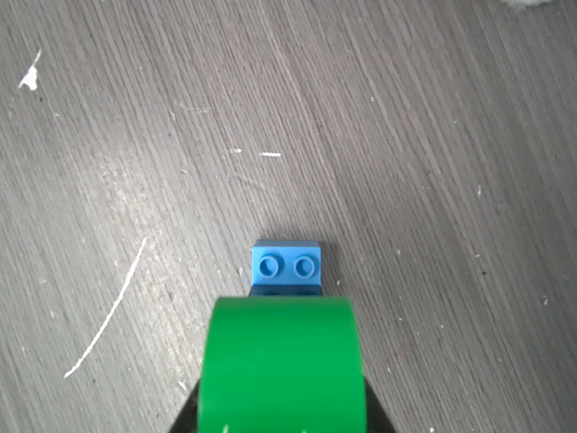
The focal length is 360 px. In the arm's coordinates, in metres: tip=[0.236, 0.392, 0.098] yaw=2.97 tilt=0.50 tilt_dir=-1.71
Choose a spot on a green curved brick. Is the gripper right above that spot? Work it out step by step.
Green curved brick: at (281, 398)
Spot straight below the gripper: (291, 390)
Offset right in the picture ≈ -0.001 m
Offset up in the picture ≈ 0.012 m (as if seen from straight overhead; perspective puts the point's pixel below the landing spot)
Picture right, in the arm's axes = (cos(yaw), sin(yaw)) = (cos(2.97), sin(2.97)) = (-0.985, 0.171)
Picture up, in the arm's axes = (-sin(yaw), cos(yaw)) = (-0.171, -0.985)
Move = offset right · picture right + offset up · picture up = -0.001 · (-0.985, 0.171) + 0.012 · (-0.171, -0.985) = (-0.001, -0.012) m
Target = tip + move = (0.236, 0.392) + (-0.001, -0.012) = (0.235, 0.380) m
Distance to move = √((-0.001)² + (-0.012)²) = 0.012 m
Lined up (within 0.02 m)? 0.012 < 0.02, so yes
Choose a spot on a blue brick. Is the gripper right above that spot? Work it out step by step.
Blue brick: at (284, 262)
Spot straight below the gripper: (291, 390)
Offset right in the picture ≈ -0.004 m
Offset up in the picture ≈ 0.021 m
Picture right, in the arm's axes = (cos(yaw), sin(yaw)) = (cos(2.97), sin(2.97)) = (-0.985, 0.171)
Picture up, in the arm's axes = (-sin(yaw), cos(yaw)) = (-0.171, -0.985)
Move = offset right · picture right + offset up · picture up = -0.004 · (-0.985, 0.171) + 0.021 · (-0.171, -0.985) = (0.000, -0.021) m
Target = tip + move = (0.236, 0.392) + (0.000, -0.021) = (0.236, 0.371) m
Distance to move = √(0.000² + (-0.021)²) = 0.021 m
Lined up (within 0.02 m)? 0.021 ≥ 0.02, so no
